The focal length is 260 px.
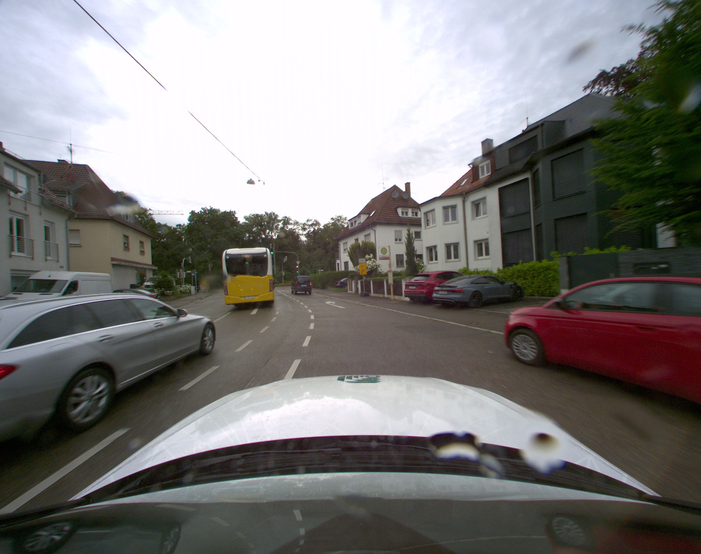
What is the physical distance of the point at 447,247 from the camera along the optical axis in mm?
25976

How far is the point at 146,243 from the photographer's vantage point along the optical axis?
3202 cm

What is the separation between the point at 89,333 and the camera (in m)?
3.04

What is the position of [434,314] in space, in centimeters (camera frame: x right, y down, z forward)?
(309, 150, 1021)

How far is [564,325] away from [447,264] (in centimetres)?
1823

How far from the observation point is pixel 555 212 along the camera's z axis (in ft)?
45.0

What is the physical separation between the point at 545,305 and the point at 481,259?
17.0 metres

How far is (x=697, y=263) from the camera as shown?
5419mm

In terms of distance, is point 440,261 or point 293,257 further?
point 293,257

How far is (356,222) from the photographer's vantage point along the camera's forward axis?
3851 cm

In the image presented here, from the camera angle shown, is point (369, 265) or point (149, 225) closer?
point (369, 265)

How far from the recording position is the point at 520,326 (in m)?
4.88

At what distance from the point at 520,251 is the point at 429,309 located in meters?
9.80

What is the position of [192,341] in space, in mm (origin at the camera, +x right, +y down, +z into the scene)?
(-3169, 1261, 5098)

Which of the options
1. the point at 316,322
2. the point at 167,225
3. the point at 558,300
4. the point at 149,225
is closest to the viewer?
the point at 558,300

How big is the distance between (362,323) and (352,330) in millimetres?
1245

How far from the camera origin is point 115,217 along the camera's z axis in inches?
984

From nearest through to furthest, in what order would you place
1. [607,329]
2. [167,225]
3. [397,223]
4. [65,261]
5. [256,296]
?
1. [607,329]
2. [256,296]
3. [65,261]
4. [397,223]
5. [167,225]

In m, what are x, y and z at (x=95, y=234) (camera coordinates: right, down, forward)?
(-23.16, -3.55, 23.38)

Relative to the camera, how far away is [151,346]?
153 inches

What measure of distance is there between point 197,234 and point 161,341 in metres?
64.5

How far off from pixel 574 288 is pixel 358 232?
3195 cm

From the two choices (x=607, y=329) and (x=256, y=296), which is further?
(x=256, y=296)
